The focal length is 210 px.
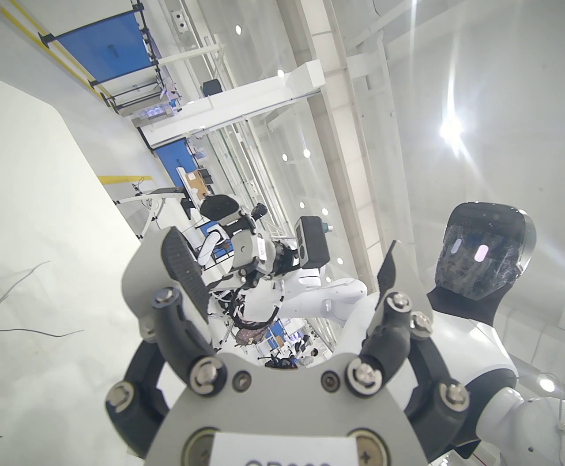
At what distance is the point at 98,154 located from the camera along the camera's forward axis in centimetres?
226.5

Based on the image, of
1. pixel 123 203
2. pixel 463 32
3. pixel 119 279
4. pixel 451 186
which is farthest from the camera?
pixel 451 186

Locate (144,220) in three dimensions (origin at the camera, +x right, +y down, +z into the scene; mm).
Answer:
(-1834, -156, 2625)

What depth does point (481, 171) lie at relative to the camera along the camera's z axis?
3476 millimetres

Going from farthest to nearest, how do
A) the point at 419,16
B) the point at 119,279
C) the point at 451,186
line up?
1. the point at 451,186
2. the point at 419,16
3. the point at 119,279

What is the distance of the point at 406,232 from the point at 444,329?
577.7 centimetres

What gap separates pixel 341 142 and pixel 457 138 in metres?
2.452

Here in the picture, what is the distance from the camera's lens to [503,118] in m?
2.876

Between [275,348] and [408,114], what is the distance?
256.71 inches

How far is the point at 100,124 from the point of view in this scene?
9.099 ft

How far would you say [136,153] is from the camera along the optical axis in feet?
12.855

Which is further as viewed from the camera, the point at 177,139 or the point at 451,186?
the point at 177,139

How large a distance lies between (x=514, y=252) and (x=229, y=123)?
6.846 metres

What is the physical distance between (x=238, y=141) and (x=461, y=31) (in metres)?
5.646

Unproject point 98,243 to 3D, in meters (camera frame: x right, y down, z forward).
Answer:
(-0.425, 0.024, 0.452)

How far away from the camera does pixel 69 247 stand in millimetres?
362

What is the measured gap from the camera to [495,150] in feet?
10.391

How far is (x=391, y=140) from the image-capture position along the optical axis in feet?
15.611

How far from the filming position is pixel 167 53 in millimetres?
4874

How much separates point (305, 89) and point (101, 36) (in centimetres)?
421.5

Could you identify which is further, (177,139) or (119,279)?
(177,139)

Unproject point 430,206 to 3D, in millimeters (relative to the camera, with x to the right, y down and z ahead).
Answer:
(3195, -591, 4672)

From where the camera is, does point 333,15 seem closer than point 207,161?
Yes
